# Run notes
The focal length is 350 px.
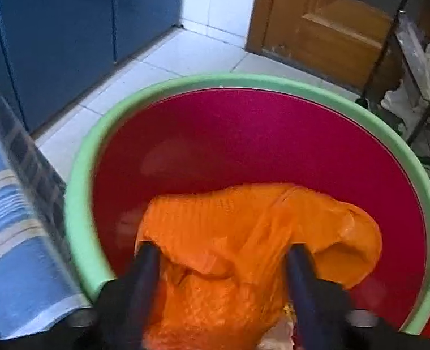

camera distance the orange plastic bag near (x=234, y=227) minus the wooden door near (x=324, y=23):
-94.4 centimeters.
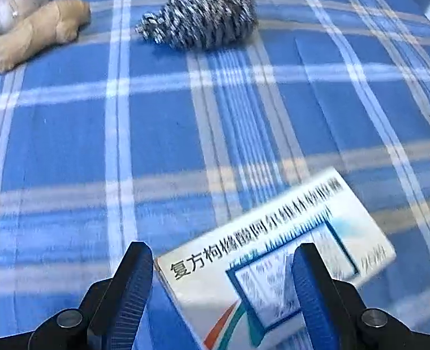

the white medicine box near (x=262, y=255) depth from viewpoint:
12.9 centimeters.
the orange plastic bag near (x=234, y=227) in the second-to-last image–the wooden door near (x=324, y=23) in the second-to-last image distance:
114.4 centimeters.
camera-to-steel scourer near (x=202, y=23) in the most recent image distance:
18.6 centimeters.
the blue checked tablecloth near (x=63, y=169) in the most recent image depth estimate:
15.8 centimeters.
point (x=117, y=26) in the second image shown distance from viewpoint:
21.6 centimeters.
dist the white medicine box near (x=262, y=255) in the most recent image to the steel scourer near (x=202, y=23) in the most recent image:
13.3 centimeters.
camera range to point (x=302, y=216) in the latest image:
13.8 centimeters.
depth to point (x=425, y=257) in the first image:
20.2 centimeters.
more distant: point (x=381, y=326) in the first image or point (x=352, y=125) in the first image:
Point (x=352, y=125) in the first image.
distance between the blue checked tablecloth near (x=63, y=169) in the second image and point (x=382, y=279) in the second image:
16.1 centimeters.
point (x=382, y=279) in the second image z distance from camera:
14.7 centimeters.
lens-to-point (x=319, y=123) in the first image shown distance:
29.4 centimeters.
